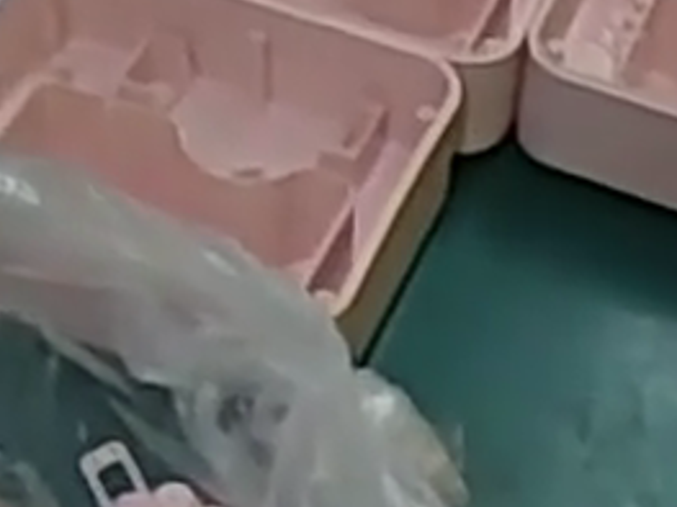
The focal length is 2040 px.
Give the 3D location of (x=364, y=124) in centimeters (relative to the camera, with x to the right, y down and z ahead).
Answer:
(0.7, -3.5, 55.4)

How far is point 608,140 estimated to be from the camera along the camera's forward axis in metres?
0.549

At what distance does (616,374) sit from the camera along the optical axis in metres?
0.534

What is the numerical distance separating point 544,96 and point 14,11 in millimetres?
146

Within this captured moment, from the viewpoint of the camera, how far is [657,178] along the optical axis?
55.1cm

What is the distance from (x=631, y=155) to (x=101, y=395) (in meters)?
0.161

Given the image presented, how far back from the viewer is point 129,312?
453 millimetres

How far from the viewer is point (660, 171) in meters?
0.549

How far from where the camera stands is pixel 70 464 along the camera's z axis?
0.482 m

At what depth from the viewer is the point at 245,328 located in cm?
45.2

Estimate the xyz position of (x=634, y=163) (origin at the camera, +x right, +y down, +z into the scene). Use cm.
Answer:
(8.0, -2.4, 55.0)

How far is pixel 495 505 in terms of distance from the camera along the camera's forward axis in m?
0.496

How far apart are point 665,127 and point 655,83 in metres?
0.045

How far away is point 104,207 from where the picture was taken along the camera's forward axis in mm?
452

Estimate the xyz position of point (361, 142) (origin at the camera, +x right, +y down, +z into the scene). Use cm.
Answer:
(0.6, -3.0, 55.8)
